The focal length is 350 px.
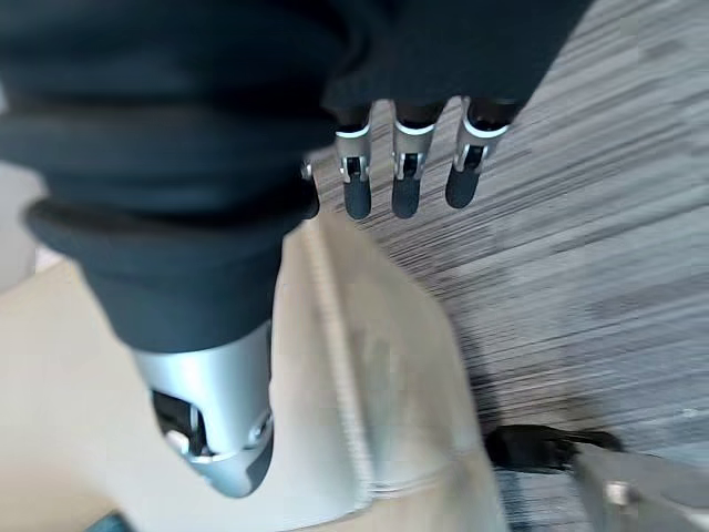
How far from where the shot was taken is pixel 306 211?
70 millimetres

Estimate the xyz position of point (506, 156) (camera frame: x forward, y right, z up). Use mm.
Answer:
(657, 311, 237)

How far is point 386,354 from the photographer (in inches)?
10.13

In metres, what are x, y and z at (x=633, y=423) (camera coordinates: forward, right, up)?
(0.497, 0.415, -0.199)

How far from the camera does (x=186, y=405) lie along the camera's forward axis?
7.7 centimetres

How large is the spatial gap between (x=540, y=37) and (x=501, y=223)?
24.49 inches

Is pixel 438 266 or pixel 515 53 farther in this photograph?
pixel 438 266

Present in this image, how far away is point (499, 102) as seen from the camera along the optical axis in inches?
3.61

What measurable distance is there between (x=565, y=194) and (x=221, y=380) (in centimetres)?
69.0

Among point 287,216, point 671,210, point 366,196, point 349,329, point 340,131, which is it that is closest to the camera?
point 287,216

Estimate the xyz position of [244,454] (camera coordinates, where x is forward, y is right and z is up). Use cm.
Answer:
(8.7, -2.4, -4.3)

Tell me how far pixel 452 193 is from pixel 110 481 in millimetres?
247

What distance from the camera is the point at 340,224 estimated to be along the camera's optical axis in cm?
26.0

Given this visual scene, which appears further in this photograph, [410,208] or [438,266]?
[438,266]

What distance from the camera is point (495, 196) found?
644mm

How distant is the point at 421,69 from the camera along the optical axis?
66 millimetres

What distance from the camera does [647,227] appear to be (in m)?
0.55

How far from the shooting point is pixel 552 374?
546 mm

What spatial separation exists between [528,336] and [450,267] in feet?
0.56

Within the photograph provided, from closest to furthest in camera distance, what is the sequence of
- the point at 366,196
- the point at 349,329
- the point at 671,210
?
the point at 366,196 → the point at 349,329 → the point at 671,210

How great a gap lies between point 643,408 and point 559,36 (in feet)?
2.04

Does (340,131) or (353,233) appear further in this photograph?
(353,233)

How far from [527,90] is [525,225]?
60.6 centimetres
